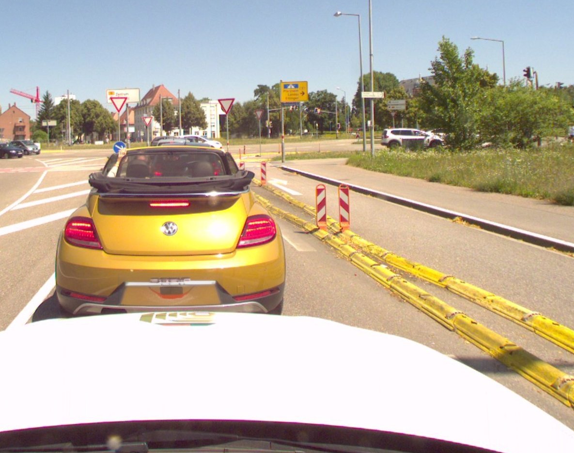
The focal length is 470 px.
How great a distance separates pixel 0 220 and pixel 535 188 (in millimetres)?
10995

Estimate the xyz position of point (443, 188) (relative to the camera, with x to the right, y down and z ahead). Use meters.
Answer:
(3.65, -1.05, 12.93)

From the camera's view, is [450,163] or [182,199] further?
[450,163]

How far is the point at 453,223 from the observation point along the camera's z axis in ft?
29.2

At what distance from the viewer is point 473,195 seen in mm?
11544

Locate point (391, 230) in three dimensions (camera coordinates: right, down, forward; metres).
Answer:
(1.52, 0.00, 8.20)

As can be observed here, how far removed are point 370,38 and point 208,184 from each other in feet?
63.9

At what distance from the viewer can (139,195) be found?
3.40 metres

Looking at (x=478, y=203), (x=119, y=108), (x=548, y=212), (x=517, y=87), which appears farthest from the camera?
(x=517, y=87)

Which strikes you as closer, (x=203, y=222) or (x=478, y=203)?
(x=203, y=222)

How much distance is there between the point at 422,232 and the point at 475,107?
1946 cm

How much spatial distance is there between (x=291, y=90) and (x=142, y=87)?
8.14 metres

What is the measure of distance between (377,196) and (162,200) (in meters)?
9.49

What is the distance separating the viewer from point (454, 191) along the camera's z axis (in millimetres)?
12202

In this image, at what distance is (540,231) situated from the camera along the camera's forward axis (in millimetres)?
7884

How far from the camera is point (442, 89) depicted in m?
26.3

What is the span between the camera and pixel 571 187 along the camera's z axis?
1007cm

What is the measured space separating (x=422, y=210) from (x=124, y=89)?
18.4 metres

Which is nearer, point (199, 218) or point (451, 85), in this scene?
point (199, 218)

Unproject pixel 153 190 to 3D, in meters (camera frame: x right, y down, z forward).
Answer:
(-1.08, -0.27, 3.63)

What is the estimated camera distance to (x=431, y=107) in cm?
2591

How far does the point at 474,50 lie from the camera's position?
24.6 m

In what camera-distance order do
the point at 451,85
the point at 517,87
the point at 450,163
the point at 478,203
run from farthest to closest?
the point at 517,87 > the point at 451,85 > the point at 450,163 > the point at 478,203
